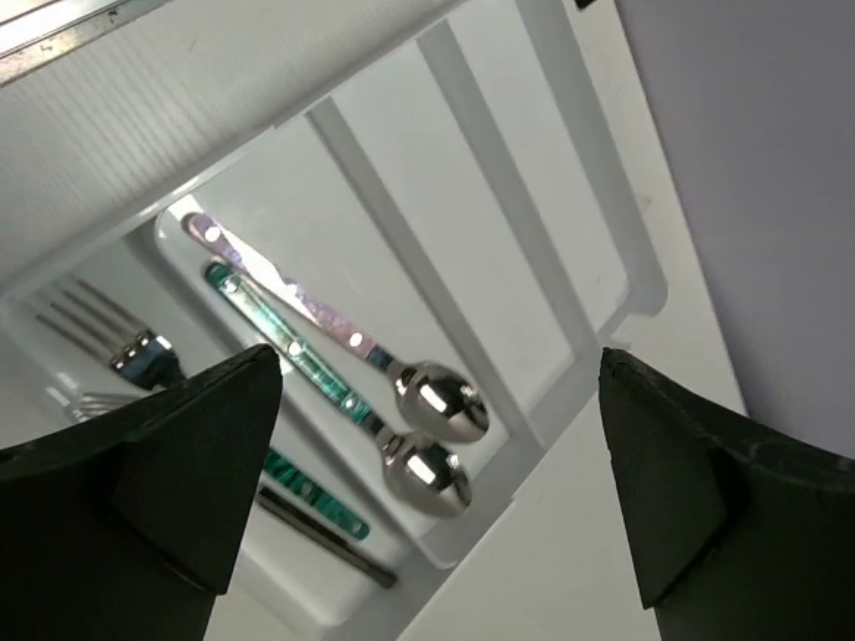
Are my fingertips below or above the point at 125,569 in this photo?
Above.
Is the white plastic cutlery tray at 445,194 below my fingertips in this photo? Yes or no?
No.
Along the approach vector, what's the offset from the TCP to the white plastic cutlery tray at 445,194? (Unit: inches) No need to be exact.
7 inches.
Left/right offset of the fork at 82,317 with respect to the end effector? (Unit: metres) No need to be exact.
0.16 metres to the left.
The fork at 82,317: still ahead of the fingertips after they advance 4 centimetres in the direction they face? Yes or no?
Yes
